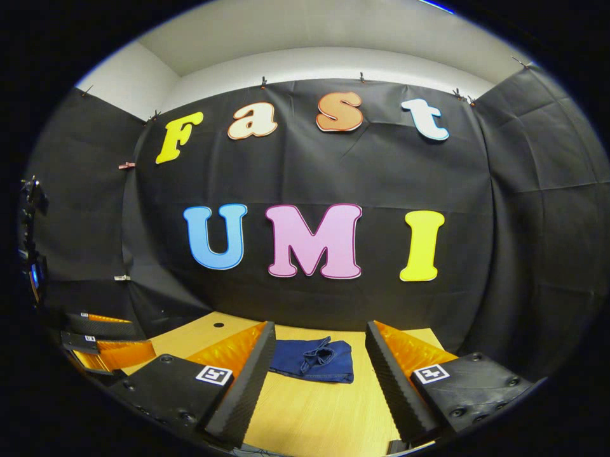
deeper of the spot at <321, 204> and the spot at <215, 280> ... The spot at <215, 280>
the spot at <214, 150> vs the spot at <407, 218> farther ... The spot at <214, 150>
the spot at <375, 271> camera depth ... 75.0 cm
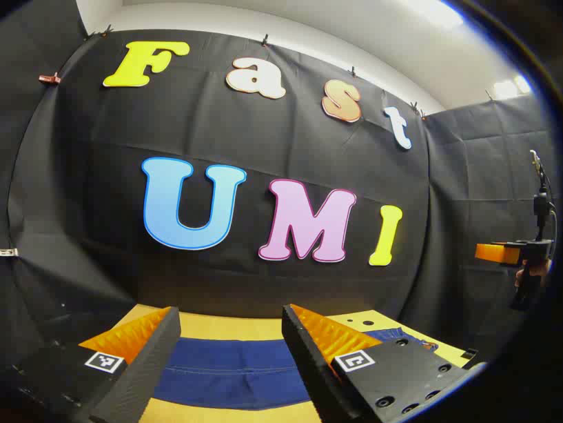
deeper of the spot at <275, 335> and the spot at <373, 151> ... The spot at <373, 151>
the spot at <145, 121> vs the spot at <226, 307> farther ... The spot at <226, 307>
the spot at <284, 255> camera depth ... 78.3 cm
